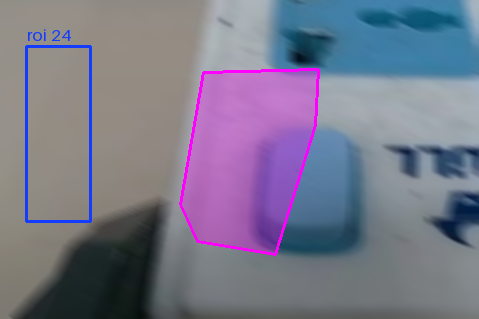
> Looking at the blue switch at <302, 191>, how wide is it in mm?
12 millimeters
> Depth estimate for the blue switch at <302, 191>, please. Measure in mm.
81 millimeters
